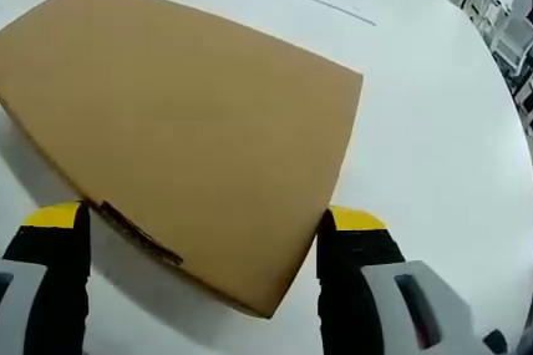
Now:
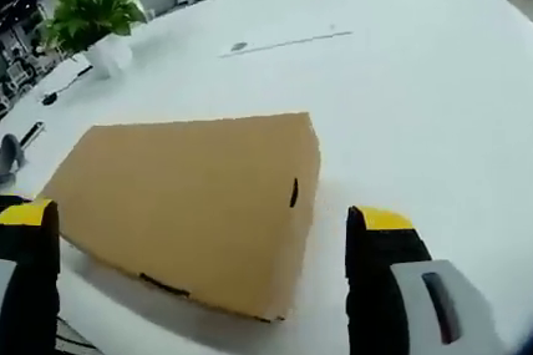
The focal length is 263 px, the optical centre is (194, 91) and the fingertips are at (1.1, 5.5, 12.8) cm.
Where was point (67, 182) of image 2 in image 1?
[31, 31]
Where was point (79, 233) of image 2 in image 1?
[22, 104]
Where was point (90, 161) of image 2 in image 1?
[68, 14]
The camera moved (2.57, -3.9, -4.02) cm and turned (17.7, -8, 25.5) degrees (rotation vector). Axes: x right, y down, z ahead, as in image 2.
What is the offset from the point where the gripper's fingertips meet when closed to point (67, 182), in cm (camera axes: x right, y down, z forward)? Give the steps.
In image 1: (31, 31)
Lens distortion: too large to triangulate
Depth by eye ~ 26.8 cm
Right of the camera ~ -14.8 cm
Down from the camera ~ 10.6 cm
Offset = (right, down, depth) - fingertips = (-14.8, 10.6, 26.8) - (1.1, 5.5, 12.8) = (-15.9, 5.1, 14.0) cm
Between the fingers? no
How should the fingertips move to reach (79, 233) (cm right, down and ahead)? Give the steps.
In image 1: (22, 104)
Lens distortion: too large to triangulate
Depth by eye ~ 19.2 cm
Right of the camera ~ -10.2 cm
Down from the camera ~ 12.6 cm
Offset = (right, down, depth) - fingertips = (-10.2, 12.6, 19.2) - (1.1, 5.5, 12.8) = (-11.3, 7.1, 6.4) cm
Between the fingers? no
